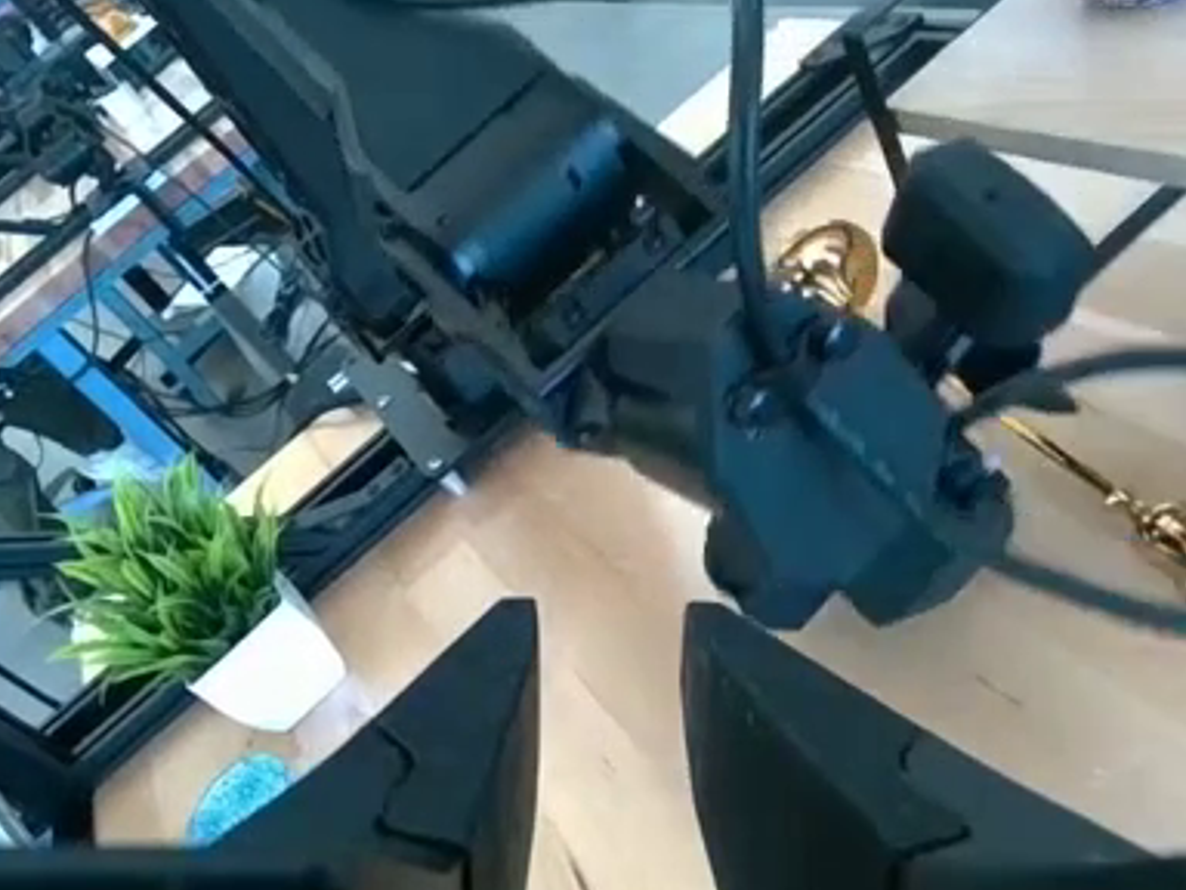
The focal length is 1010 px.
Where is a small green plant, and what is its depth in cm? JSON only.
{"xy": [171, 570], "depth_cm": 47.9}
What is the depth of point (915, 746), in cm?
7.3
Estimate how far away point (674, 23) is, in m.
3.201
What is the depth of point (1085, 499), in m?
0.391
